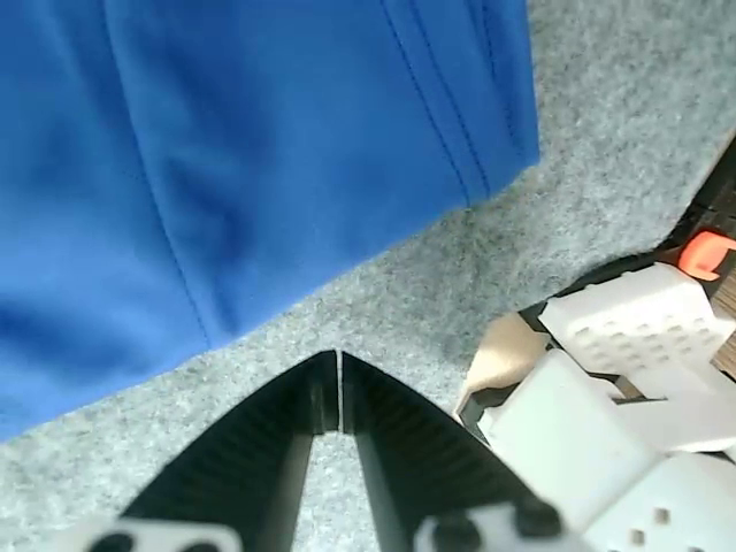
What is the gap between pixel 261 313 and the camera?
152 millimetres

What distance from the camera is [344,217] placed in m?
0.15

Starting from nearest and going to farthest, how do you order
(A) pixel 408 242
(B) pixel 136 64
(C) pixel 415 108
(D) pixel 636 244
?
(B) pixel 136 64 → (C) pixel 415 108 → (A) pixel 408 242 → (D) pixel 636 244

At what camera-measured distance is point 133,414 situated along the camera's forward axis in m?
0.17

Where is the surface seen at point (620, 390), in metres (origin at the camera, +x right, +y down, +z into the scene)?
(0.100, 0.044, 0.205)

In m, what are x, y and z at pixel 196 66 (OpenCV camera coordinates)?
(-0.039, -0.048, 0.119)

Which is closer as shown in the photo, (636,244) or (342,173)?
(342,173)

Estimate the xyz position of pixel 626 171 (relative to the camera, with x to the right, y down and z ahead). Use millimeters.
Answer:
(86, -35, 173)

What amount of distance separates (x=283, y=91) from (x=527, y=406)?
0.12 meters

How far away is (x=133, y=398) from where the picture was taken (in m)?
0.17

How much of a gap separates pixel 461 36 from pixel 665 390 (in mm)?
156

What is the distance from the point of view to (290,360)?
17.8cm

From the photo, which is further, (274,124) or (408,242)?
(408,242)

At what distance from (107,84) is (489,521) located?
0.384 ft

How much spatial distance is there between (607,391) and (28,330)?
187 mm

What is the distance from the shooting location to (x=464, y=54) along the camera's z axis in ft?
0.43

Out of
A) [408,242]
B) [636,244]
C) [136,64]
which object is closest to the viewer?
[136,64]

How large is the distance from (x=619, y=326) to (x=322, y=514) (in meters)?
0.14

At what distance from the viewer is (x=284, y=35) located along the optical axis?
121mm

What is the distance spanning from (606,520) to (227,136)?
137 millimetres

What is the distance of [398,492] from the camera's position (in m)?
0.09

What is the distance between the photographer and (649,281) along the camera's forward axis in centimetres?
19.4

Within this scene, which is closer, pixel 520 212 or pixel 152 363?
pixel 152 363
